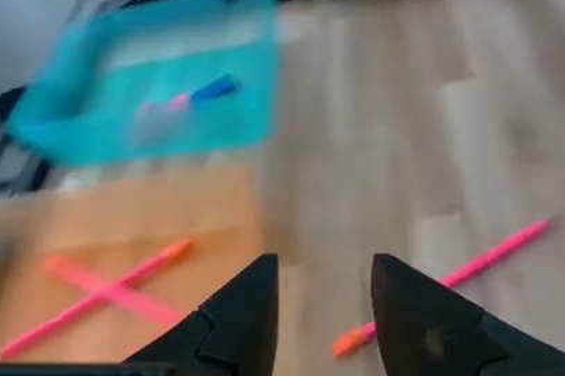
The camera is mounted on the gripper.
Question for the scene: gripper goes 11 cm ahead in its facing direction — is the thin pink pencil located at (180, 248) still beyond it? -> yep
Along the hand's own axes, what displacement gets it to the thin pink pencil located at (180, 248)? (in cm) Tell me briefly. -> Move 10.3 cm left, 11.0 cm down and 23.8 cm forward.
